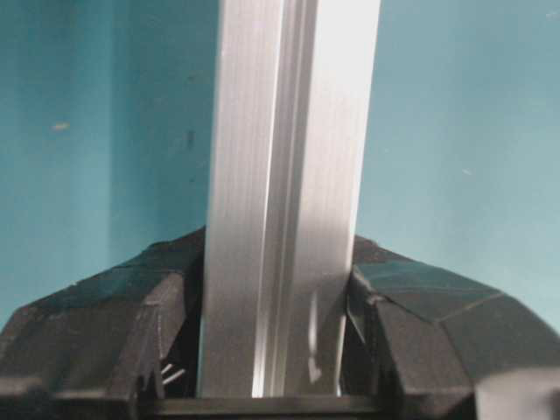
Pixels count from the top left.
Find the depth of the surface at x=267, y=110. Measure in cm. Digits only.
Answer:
10.8
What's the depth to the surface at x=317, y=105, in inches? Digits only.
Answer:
4.2
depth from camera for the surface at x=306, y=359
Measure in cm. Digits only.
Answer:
11.4
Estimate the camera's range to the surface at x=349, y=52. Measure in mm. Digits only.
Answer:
107
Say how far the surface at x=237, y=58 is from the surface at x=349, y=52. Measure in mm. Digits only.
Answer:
21
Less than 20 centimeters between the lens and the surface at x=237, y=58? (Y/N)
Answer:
Y.
